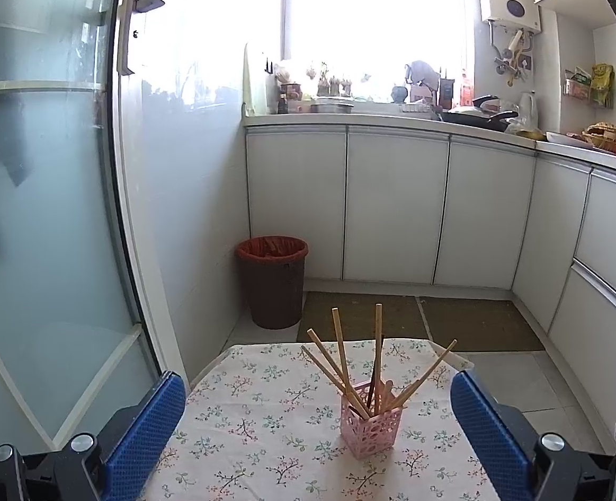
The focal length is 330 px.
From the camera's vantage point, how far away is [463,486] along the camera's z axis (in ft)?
1.16

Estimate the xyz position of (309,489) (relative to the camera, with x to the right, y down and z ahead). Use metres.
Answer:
(-0.002, 0.341, 0.379)

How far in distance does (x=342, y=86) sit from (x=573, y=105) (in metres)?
1.27

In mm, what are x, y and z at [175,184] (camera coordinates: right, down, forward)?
(-330, -170, 758)

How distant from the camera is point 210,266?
0.99 metres

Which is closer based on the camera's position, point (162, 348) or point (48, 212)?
point (48, 212)

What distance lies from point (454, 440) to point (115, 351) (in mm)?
561

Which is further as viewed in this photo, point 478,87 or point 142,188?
point 478,87

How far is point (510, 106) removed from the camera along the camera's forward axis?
54.44 inches

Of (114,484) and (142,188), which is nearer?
(114,484)

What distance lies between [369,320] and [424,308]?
268mm

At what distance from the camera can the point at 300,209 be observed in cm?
132.5

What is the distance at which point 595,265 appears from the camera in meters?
0.72

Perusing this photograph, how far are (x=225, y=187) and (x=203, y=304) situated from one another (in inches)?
15.83

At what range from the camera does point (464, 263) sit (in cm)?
131.3

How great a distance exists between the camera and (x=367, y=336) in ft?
3.83

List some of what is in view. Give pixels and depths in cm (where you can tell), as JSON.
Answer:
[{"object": "glass door", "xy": [13, 255]}, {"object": "red liner", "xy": [274, 248], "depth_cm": 131.4}, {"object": "pink perforated holder", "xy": [372, 428], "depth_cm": 40.9}]

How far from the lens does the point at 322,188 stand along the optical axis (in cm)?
128.3
